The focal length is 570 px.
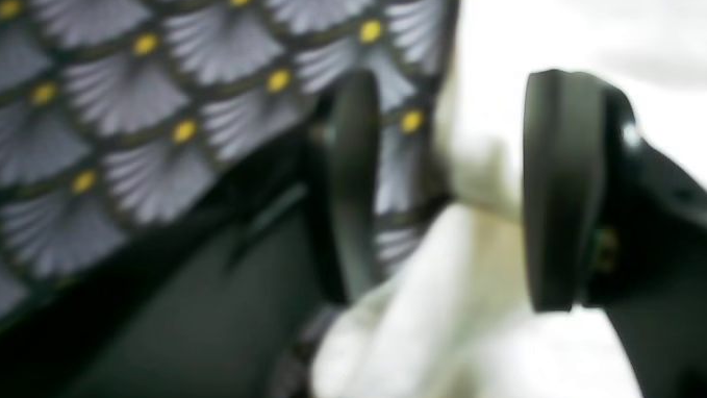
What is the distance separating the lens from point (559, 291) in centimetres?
9.0

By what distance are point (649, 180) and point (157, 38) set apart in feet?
0.444

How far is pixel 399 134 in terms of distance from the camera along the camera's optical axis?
15.3 cm

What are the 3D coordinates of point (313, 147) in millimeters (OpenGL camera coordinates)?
(-6, 8, -90)

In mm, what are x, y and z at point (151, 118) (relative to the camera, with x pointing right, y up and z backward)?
(-53, 22, -164)

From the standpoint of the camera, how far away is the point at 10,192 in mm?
170

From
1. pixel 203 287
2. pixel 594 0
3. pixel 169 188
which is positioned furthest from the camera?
pixel 169 188

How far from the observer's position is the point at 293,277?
9.4cm

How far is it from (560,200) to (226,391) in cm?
5.4

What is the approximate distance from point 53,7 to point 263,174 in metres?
0.115

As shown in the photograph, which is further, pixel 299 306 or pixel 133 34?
pixel 133 34

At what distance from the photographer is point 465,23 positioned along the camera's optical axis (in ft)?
0.474

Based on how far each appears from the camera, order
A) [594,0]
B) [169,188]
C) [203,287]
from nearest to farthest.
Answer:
1. [203,287]
2. [594,0]
3. [169,188]

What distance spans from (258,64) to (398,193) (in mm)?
52

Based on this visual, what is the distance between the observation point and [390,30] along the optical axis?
0.153 m

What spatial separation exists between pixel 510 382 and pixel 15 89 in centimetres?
15.4

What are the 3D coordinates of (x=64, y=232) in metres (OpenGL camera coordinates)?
(-0.075, -0.008, -0.167)

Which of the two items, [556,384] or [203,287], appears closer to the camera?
[203,287]

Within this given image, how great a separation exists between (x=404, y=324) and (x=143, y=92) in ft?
0.308

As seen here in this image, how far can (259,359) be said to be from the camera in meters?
0.087

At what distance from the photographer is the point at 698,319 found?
68mm

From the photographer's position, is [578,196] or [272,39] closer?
[578,196]

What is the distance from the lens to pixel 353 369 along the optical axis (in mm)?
153
